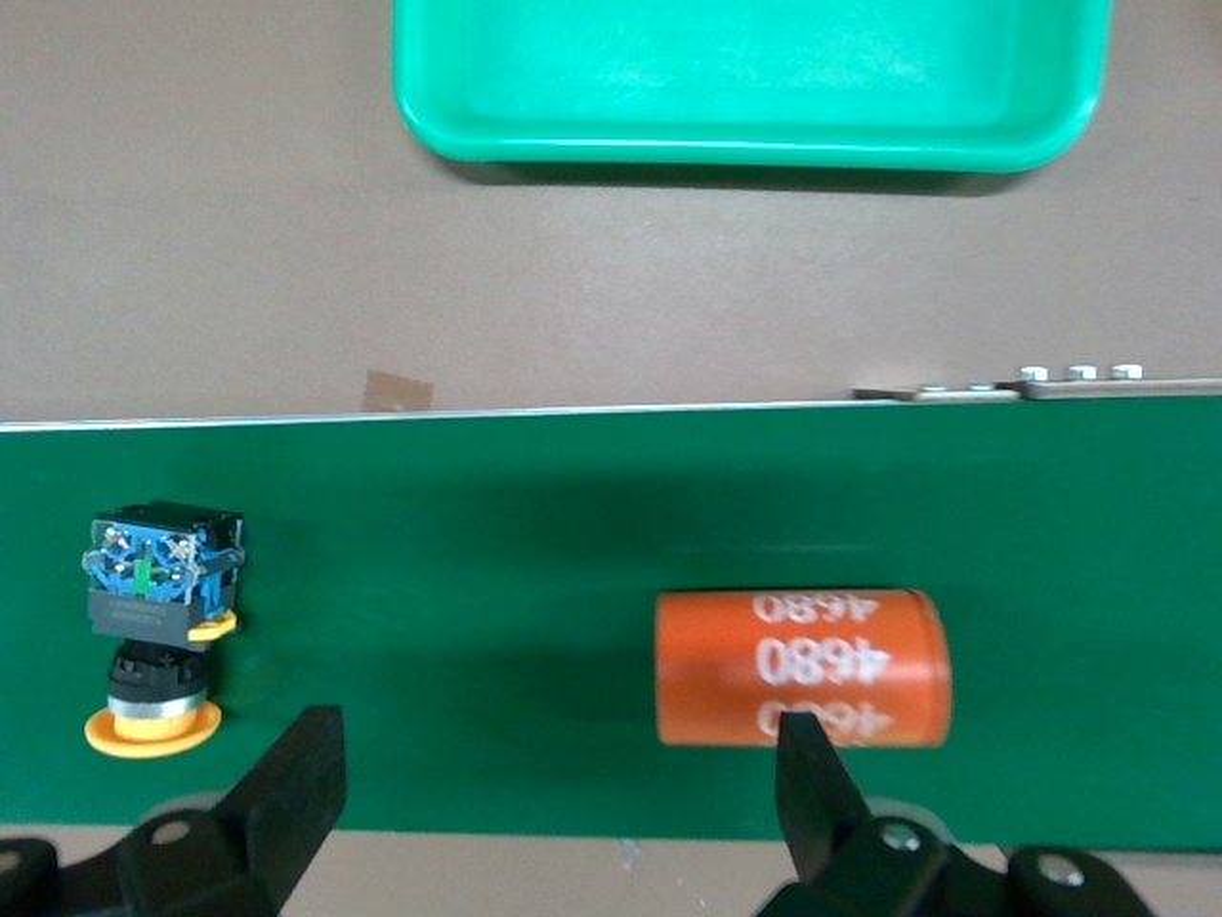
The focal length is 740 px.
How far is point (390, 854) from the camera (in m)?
0.342
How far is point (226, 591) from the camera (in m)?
0.248
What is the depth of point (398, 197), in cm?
30.2
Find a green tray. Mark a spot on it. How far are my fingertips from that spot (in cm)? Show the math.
Where the fingertips would meet: at (567, 730), depth ≈ 16.4 cm
Green tray: at (892, 85), depth ≈ 28.0 cm
Ahead = object depth - fingertip depth = 28.0 - 16.4 = 11.6 cm
Right of the fingertips ≈ 11.6 cm
Down from the fingertips ≈ -20.4 cm
Straight-line distance = √(ahead² + right² + down²) = √(11.6² + 11.6² + (-20.4)²) = 26.2 cm
